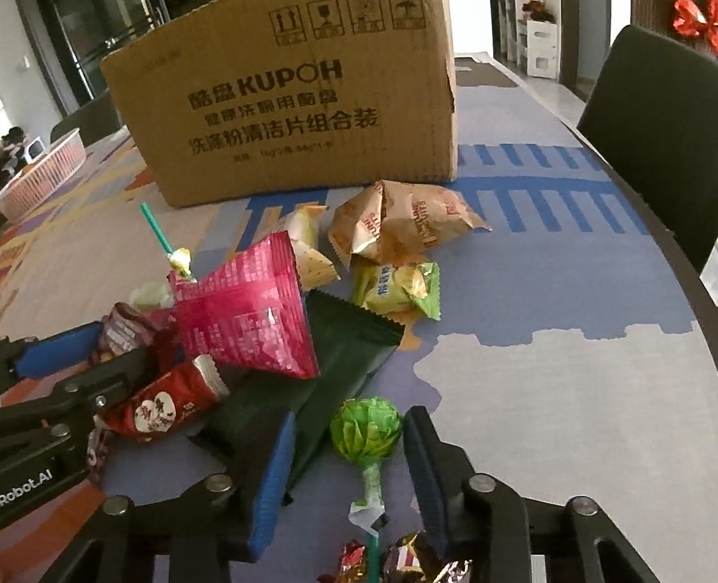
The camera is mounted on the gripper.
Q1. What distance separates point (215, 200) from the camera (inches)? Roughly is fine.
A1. ~10 inches

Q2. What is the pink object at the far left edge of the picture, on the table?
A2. It is a pink plastic basket.

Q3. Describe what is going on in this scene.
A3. Black and blue robot grippers reach over a table with a colourful patterned covering, and one of them is around a lollipop. Assorted wrapped sweets and snack packets are scattered nearby. Behind them is a large box with printed writing, and a dark chair stands at the side of the table.

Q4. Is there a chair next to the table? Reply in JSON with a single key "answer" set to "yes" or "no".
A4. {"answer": "yes"}

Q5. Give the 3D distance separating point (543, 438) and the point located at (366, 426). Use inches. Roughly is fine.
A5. ~3 inches

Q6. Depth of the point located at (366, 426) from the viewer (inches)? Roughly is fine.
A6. ~4 inches

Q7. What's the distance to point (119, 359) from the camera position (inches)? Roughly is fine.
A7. ~5 inches

